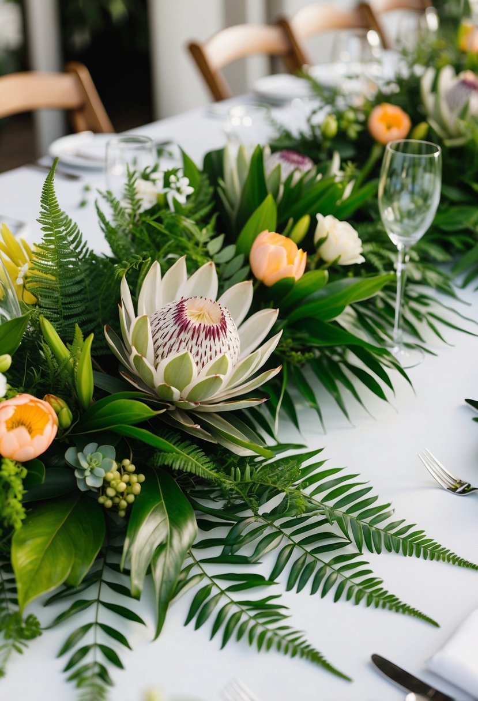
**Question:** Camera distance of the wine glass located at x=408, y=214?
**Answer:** The depth is 48.3 inches.

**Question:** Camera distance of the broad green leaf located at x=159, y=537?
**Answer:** The depth is 36.6 inches.

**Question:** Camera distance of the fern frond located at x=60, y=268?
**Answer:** The depth is 41.5 inches.

